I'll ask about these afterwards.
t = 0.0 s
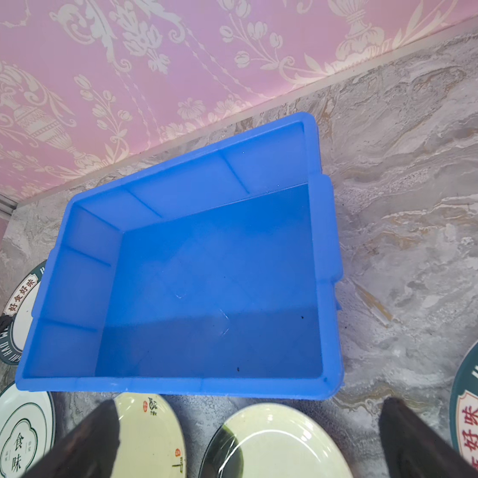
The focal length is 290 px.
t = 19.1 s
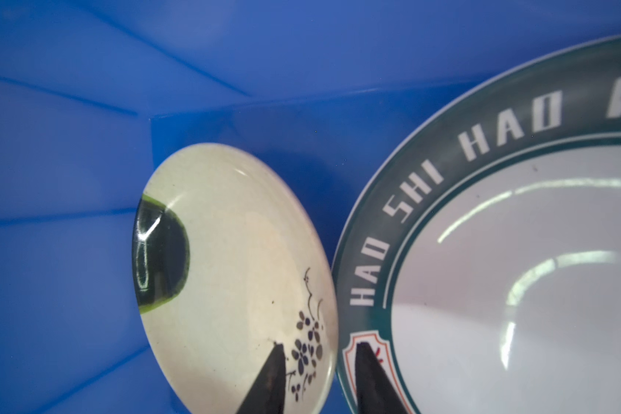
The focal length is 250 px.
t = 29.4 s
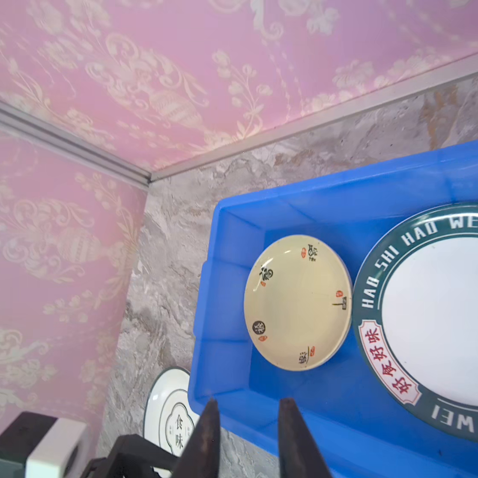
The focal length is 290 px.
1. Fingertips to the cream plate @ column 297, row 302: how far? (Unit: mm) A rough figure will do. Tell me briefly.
276 millimeters from the fingertips.
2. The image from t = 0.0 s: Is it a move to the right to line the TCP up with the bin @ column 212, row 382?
Nope.
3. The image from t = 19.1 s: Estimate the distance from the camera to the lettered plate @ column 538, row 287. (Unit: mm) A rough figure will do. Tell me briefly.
About 94 millimeters.
